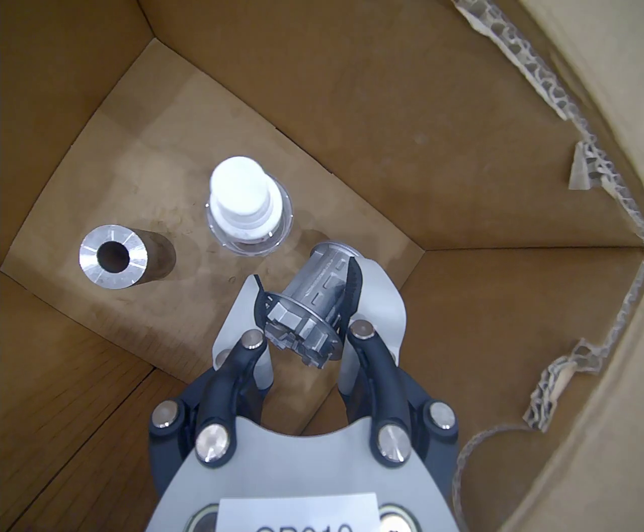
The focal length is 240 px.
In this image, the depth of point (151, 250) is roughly 156 mm.
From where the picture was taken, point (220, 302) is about 214 mm away.
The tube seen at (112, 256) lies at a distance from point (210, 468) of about 146 mm.
